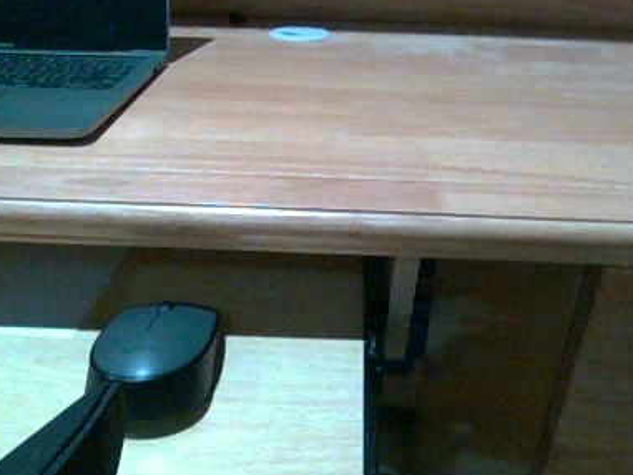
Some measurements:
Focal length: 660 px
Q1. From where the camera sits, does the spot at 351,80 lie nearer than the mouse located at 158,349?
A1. no

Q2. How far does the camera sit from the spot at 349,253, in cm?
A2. The spot at 349,253 sits about 33.0cm away.

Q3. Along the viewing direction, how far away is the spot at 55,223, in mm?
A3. It's roughly 322mm from the lens.

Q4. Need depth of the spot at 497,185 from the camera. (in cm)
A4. Approximately 35.3cm.

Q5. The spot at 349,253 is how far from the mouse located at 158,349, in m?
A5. approx 0.104m

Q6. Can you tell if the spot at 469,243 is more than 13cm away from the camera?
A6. yes

